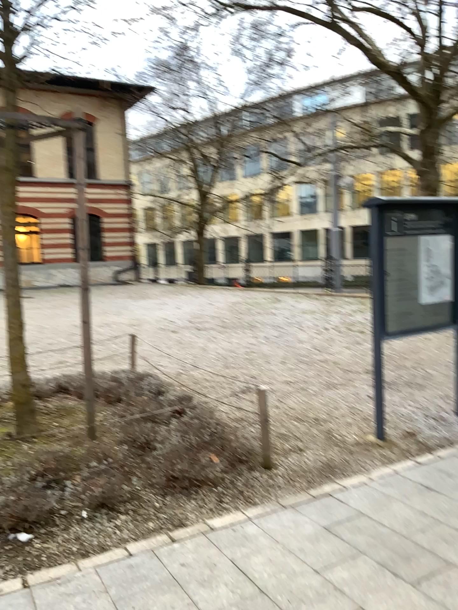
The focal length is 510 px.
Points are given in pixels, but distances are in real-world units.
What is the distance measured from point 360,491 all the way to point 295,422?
4.75ft

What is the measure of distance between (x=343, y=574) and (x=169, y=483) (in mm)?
1371

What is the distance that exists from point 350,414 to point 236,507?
199 centimetres

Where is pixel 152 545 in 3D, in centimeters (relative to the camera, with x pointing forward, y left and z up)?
(266, 40, -130)

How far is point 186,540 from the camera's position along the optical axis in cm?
270

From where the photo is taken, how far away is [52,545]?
2662 mm

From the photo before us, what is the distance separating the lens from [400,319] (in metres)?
4.21

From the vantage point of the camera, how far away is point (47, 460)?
11.1ft

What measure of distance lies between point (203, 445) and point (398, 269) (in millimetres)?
2130

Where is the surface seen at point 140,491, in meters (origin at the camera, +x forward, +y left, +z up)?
(3.17, 0.55, -1.21)

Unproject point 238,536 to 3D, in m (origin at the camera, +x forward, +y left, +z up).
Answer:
(2.72, -0.06, -1.28)

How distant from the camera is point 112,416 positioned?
13.6 feet

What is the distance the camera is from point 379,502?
10.0ft

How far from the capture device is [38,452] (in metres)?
3.44

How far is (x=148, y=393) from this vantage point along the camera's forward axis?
472cm

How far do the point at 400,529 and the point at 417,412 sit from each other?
2.10 meters

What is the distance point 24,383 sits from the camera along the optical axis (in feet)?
13.4
